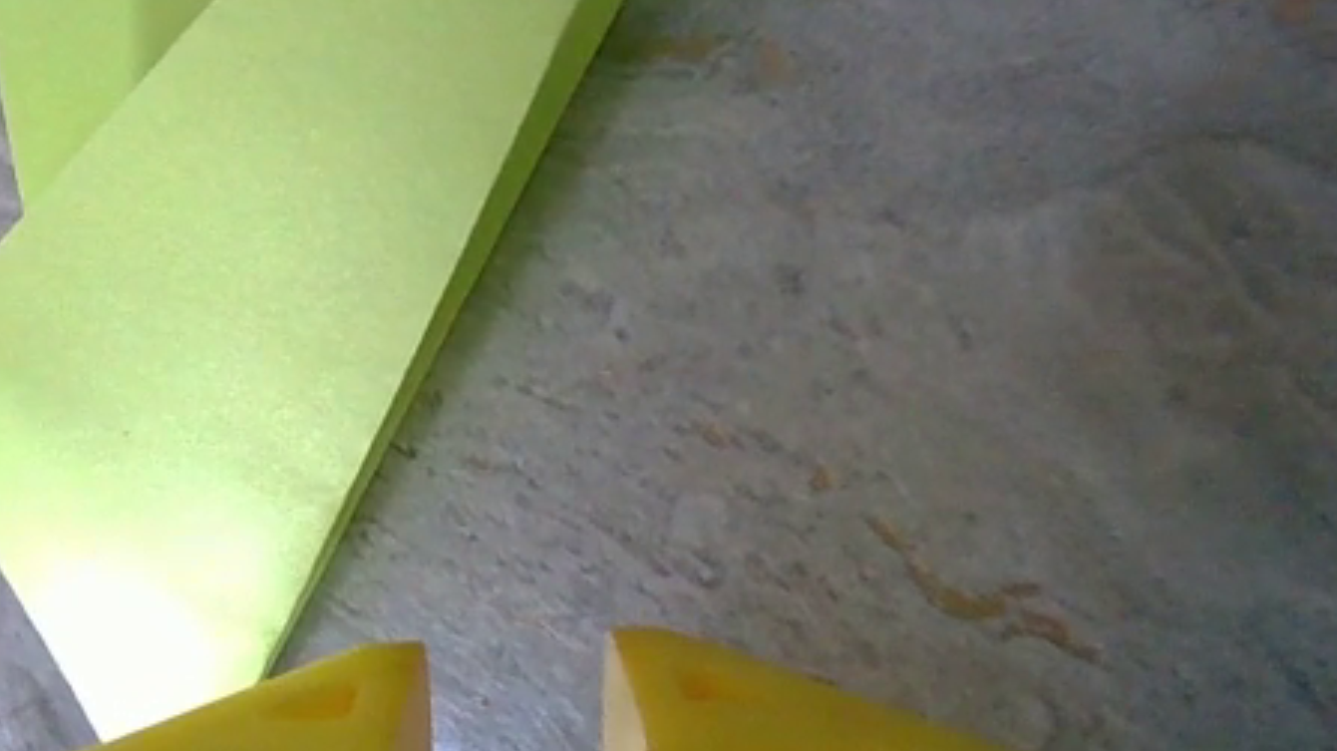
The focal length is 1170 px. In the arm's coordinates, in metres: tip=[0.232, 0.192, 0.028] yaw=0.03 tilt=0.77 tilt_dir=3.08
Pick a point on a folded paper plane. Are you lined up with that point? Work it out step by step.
Folded paper plane: pixel (264, 249)
Going straight down, the gripper lands at: (640, 598)
Error right in the picture ~ -0.023 m
Error up in the picture ~ 0.034 m
Picture right, in the arm's axes = (cos(yaw), sin(yaw)) = (cos(0.03), sin(0.03)) = (1.000, 0.030)
Picture up, in the arm's axes = (-sin(yaw), cos(yaw)) = (-0.030, 1.000)
Move = error right * picture right + error up * picture up = -0.023 * (1.000, 0.030) + 0.034 * (-0.030, 1.000) = (-0.024, 0.033) m
New position = tip + move = (0.232, 0.192) + (-0.024, 0.033) = (0.208, 0.225) m
Distance to move = sqrt((-0.024)**2 + 0.033**2) = 0.041 m
Lined up (within 0.02 m)? 0.041 >= 0.02, so no
